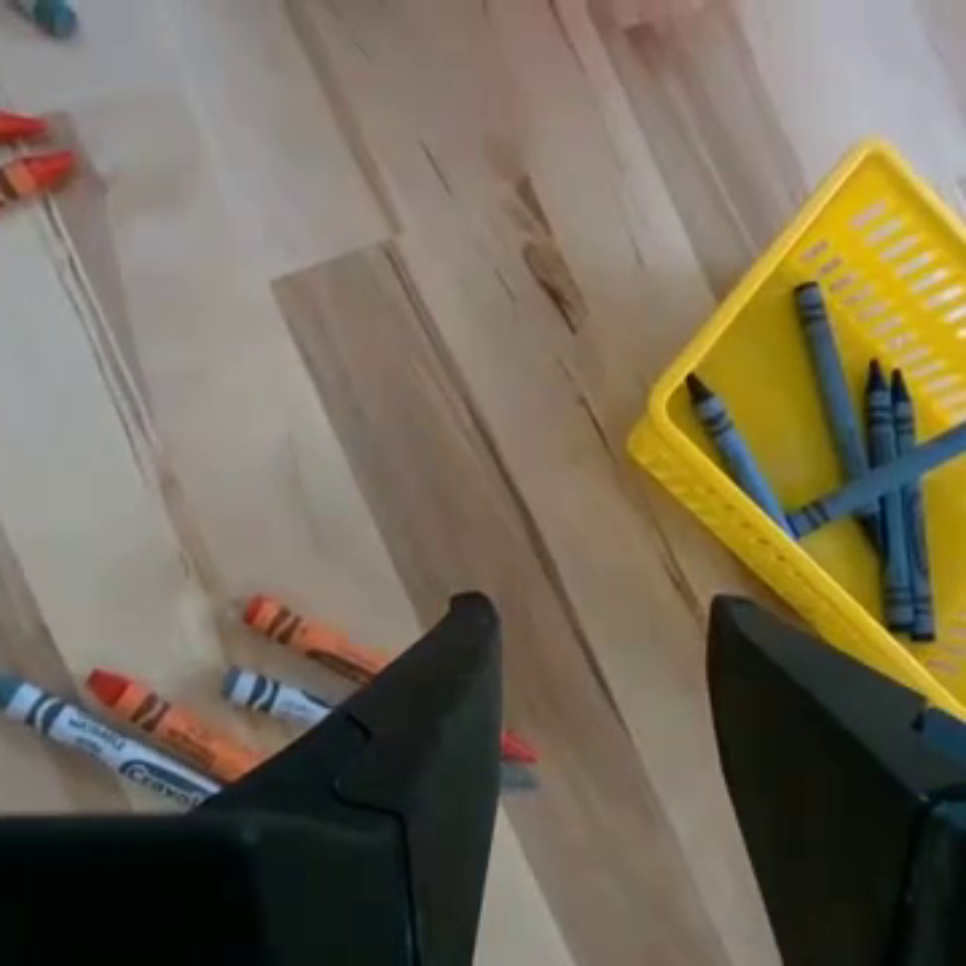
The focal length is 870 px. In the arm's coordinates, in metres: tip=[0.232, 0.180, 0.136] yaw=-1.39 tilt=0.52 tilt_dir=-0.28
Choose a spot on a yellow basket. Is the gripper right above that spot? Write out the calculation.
Yellow basket: at (951, 511)
Where the gripper would land: (448, 598)
Gap right in the image ~ 0.179 m
Gap up in the image ~ 0.029 m
Image right, in the arm's axes = (cos(yaw), sin(yaw)) = (cos(-1.39), sin(-1.39)) = (0.180, -0.984)
Image up, in the arm's axes = (-sin(yaw), cos(yaw)) = (0.984, 0.180)
Move = gap right * image right + gap up * image up = 0.179 * (0.180, -0.984) + 0.029 * (0.984, 0.180) = (0.061, -0.171) m
Target = tip + move = (0.232, 0.180) + (0.061, -0.171) = (0.293, 0.009) m
Distance to move = sqrt(0.061**2 + (-0.171)**2) = 0.182 m
Lined up (within 0.02 m)? 0.182 >= 0.02, so no
